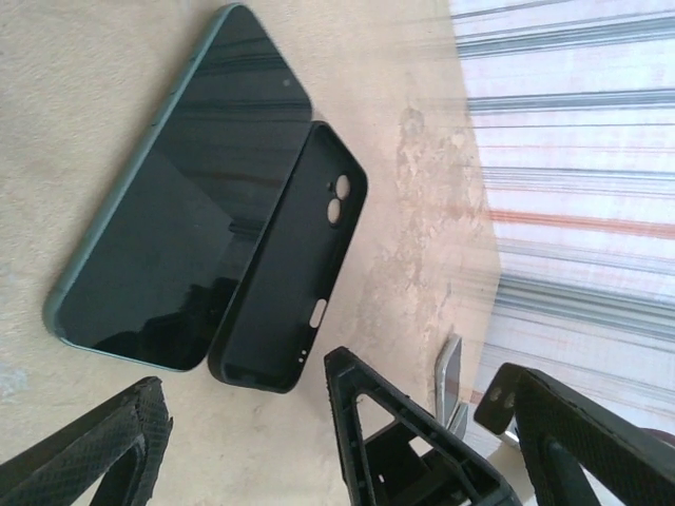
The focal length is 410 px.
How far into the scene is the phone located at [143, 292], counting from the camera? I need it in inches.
Estimated at 6.0 in.
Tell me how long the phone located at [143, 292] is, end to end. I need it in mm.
around 146 mm
